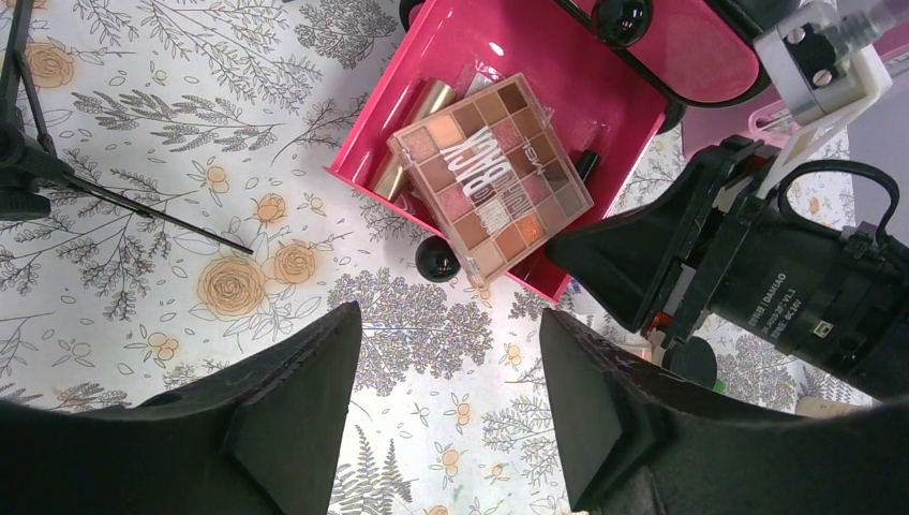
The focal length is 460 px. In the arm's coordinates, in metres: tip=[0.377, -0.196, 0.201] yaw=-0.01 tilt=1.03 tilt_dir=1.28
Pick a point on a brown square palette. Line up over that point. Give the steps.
Brown square palette: pixel (496, 181)
Where the gripper would land: (339, 313)
Gap right in the picture ≈ 0.077 m
Gap up in the picture ≈ 0.081 m
Picture right, in the arm's axes = (cos(yaw), sin(yaw)) = (cos(-0.01), sin(-0.01)) = (1.000, -0.010)
Picture up, in the arm's axes = (-sin(yaw), cos(yaw)) = (0.010, 1.000)
Move = gap right * picture right + gap up * picture up = 0.077 * (1.000, -0.010) + 0.081 * (0.010, 1.000) = (0.078, 0.080) m
Target = tip + move = (0.377, -0.196) + (0.078, 0.080) = (0.455, -0.116) m
Distance to move = sqrt(0.078^2 + 0.080^2) = 0.112 m
Already lined up (within 0.02 m)? 0.112 >= 0.02, so no
